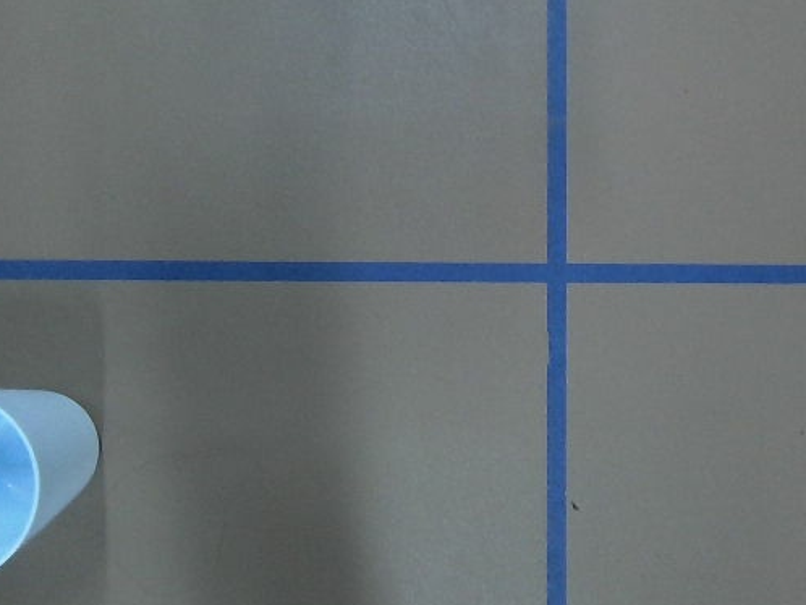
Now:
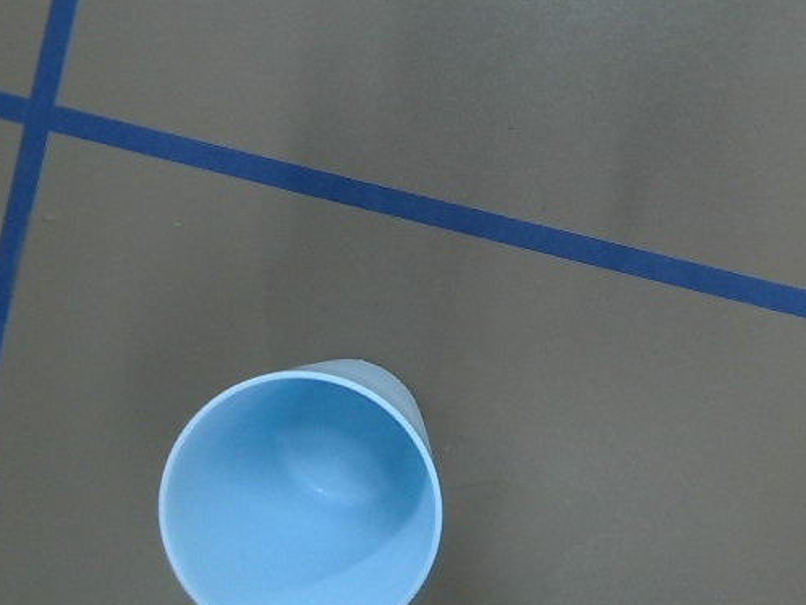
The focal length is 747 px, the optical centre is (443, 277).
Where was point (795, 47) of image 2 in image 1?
[327, 129]
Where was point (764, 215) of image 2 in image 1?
[331, 246]
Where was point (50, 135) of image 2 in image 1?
out of view
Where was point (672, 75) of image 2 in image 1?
[247, 163]
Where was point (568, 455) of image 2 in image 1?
[228, 445]
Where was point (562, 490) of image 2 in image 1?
[229, 472]
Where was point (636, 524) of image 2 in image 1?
[288, 486]
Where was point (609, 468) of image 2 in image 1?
[259, 448]
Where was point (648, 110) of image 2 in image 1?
[235, 190]
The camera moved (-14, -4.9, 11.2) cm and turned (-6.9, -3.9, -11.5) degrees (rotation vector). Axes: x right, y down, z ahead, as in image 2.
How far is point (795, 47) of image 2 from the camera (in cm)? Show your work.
Match in image 1: (327, 129)
Lens distortion: small
Corrected for the turn = (327, 129) rotated by (6.9, 3.9, 11.5) degrees = (417, 19)
Shift in x = 417 − 795 = -378 px
Pixels from centre = 417 − 443 = -26 px
Depth = (focal length × move right − pixels from centre × move ahead) / shift = (747 × (-14) − (-26) × 11.2) / (-378) = (-10458 − (-291.2)) / (-378) = -10166.8 / (-378) = 26.9 cm
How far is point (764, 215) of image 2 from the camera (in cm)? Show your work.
Match in image 1: (331, 246)
Lens distortion: small
Corrected for the turn = (331, 246) rotated by (6.9, 3.9, 11.5) degrees = (399, 139)
Shift in x = 399 − 764 = -365 px
Pixels from centre = 399 − 443 = -44 px
Depth = (focal length × move right − pixels from centre × move ahead) / shift = (747 × (-14) − (-44) × 11.2) / (-365) = (-10458 − (-492.8)) / (-365) = -9965.2 / (-365) = 27.3 cm
